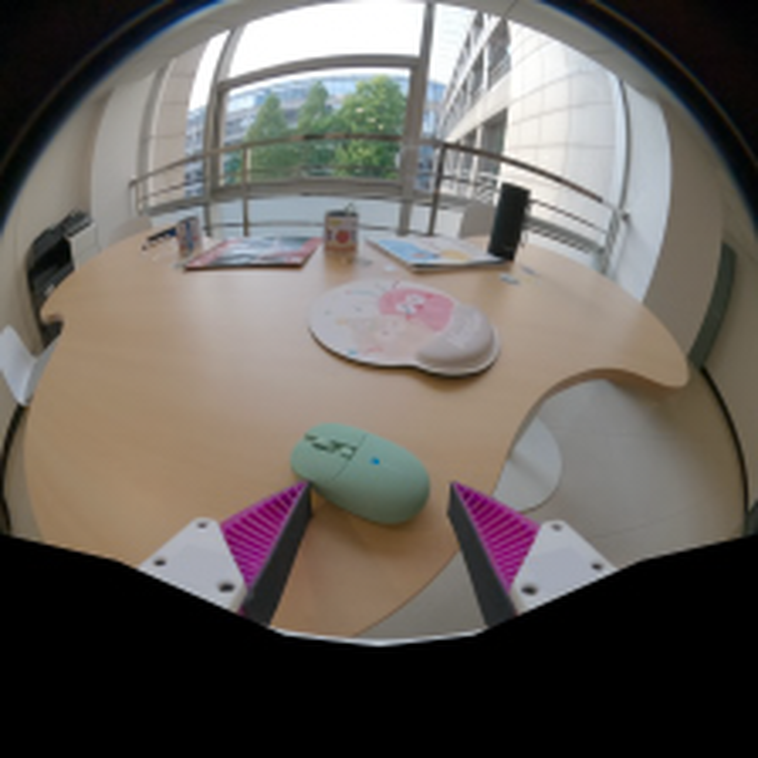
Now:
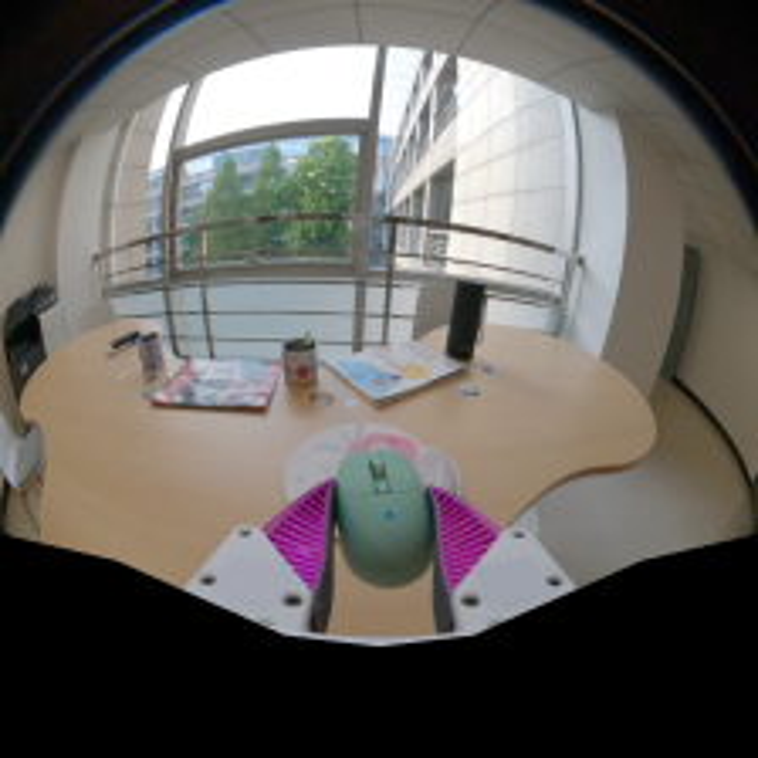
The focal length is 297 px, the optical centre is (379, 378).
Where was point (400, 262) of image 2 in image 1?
[448, 186]
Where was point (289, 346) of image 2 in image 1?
[330, 214]
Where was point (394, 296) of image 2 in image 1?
[439, 216]
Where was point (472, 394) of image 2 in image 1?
[511, 282]
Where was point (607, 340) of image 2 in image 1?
[646, 297]
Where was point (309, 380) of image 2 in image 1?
[349, 246]
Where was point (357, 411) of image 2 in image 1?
[394, 273]
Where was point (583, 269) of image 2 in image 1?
[628, 225]
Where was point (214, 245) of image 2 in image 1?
[258, 161]
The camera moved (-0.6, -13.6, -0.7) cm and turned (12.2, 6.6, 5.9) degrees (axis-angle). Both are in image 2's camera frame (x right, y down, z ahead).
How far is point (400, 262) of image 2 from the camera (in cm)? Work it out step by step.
Match in image 1: (448, 186)
Lens distortion: too large to triangulate
Depth by eye ≈ 184.4 cm
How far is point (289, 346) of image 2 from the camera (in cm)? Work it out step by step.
Match in image 1: (330, 214)
Lens distortion: too large to triangulate
Depth by eye ≈ 58.2 cm
